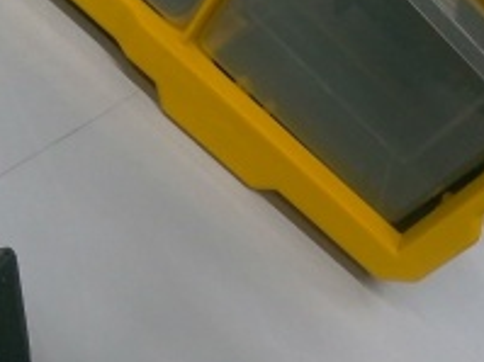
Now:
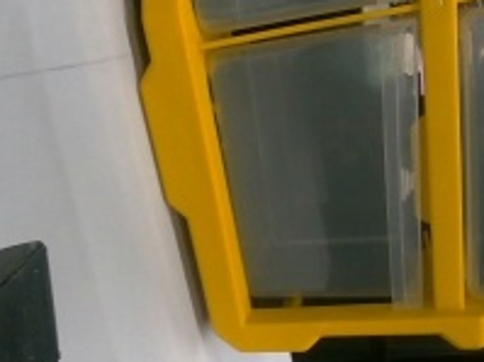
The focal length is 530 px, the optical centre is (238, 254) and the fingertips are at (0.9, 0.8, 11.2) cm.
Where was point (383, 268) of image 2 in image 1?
out of view
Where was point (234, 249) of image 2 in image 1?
[341, 189]
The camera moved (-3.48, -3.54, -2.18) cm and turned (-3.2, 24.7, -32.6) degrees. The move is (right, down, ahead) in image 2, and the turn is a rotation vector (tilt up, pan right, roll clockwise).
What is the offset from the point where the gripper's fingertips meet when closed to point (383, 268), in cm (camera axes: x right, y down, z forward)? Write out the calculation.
Same point in image 1: out of view, so can't triangulate
Depth ≈ 22.5 cm
Right of the camera = (x - centre x) · depth / focal length = (383 - 238) · 22.5 / 530 = 6.2 cm
Down from the camera = (y - centre y) · depth / focal length = (268 - 254) · 22.5 / 530 = 0.6 cm
From the fingertips = (right, down, depth) - fingertips = (6.2, 0.6, 22.5) - (0.9, 0.8, 11.2) = (5.3, -0.2, 11.3) cm
Between the fingers? no
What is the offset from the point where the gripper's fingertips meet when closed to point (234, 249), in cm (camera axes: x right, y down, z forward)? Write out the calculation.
Same point in image 1: (341, 189)
Lens distortion: small
With the camera's turn undone = (341, 189) rotated by (3.2, -24.7, 32.6) degrees = (149, 162)
Parallax in y = 162 - 249 = -87 px
Pixels from centre = 162 - 254 = -92 px
Depth = (focal length · move down - pixels from centre · move ahead) / parallax = (530 · (-3.54) - (-92) · (-2.18)) / (-87) = (-1876.2 - 200.56) / (-87) = -2076.76 / (-87) = 23.9 cm
Right of the camera = (x - centre x) · depth / focal length = (234 - 238) · 23.9 / 530 = -0.2 cm
Down from the camera = (y - centre y) · depth / focal length = (249 - 254) · 23.9 / 530 = -0.2 cm
From the fingertips = (right, down, depth) - fingertips = (-0.2, -0.2, 23.9) - (0.9, 0.8, 11.2) = (-1.1, -1.0, 12.7) cm
Between the fingers? no
